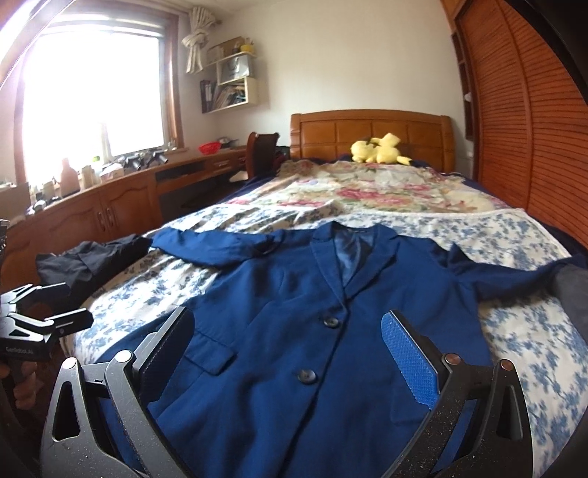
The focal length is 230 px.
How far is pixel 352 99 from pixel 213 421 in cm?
215.8

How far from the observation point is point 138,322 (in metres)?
0.296

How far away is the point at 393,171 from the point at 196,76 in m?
2.060

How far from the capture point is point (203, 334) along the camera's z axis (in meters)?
0.274

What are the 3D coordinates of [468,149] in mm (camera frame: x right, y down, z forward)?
(1606, -840, 1395)

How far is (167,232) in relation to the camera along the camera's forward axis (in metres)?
0.689

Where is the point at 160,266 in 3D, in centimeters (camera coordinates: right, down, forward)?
(-31.8, 5.7, 50.2)

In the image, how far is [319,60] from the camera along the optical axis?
1.554 m

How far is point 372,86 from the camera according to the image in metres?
1.517

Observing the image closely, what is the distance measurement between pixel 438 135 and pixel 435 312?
72.57 inches

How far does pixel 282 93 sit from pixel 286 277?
204.9 cm

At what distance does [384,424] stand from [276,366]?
135 millimetres

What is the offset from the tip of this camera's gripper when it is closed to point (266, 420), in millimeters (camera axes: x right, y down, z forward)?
(-20, 124, 30)

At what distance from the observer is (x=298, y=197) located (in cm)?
100.9

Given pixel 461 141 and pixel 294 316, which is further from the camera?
pixel 461 141

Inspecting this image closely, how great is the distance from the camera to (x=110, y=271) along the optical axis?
1.403 ft

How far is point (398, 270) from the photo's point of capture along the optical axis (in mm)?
403

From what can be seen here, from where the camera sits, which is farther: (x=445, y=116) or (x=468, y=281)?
(x=445, y=116)

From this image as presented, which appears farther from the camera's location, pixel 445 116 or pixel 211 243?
pixel 445 116

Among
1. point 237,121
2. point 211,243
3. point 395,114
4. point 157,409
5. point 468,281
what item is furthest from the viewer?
point 237,121

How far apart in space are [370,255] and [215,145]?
1867mm

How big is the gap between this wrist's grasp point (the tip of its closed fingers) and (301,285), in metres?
0.268

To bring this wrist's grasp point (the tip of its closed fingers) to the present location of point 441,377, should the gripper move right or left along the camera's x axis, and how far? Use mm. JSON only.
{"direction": "right", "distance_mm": 51}

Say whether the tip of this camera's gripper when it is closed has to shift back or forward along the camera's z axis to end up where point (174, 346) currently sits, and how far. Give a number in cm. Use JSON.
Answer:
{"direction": "back", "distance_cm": 4.5}

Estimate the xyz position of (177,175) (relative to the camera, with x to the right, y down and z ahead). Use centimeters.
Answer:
(-76.7, -47.7, 139.4)

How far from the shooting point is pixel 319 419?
156 millimetres

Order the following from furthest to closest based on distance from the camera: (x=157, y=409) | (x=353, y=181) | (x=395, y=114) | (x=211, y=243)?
(x=395, y=114) → (x=353, y=181) → (x=211, y=243) → (x=157, y=409)
